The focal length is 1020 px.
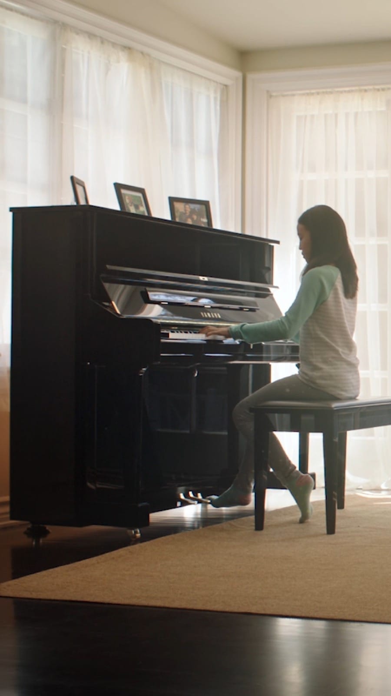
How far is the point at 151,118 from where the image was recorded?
17.2ft

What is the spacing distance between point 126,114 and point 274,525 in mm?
2188

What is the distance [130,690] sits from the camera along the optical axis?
204 centimetres

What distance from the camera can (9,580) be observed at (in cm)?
313

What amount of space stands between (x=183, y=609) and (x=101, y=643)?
1.30 feet

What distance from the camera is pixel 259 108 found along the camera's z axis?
5.98 metres

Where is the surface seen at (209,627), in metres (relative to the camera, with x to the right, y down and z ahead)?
(0.04, 0.69, 2.54)

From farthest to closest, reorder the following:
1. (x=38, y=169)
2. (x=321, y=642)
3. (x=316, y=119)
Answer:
(x=316, y=119) > (x=38, y=169) > (x=321, y=642)

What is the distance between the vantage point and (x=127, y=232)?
4062 mm

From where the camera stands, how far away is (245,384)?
15.7 ft

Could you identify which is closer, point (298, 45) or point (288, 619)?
point (288, 619)

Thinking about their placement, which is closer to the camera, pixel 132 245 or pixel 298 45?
pixel 132 245

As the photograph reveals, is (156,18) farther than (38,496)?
Yes

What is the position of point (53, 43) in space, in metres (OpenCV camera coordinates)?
(-0.63, -1.35, 4.54)

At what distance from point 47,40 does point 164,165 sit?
40.5 inches

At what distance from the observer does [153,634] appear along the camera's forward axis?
2.46 metres

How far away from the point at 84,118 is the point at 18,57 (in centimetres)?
49

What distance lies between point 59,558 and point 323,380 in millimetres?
1234

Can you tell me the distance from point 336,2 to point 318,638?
3661mm

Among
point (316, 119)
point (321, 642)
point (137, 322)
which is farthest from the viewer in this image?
point (316, 119)

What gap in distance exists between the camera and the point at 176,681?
2092 mm

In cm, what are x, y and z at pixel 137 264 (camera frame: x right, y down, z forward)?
(-24, -34, 414)

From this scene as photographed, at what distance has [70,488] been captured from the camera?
380cm
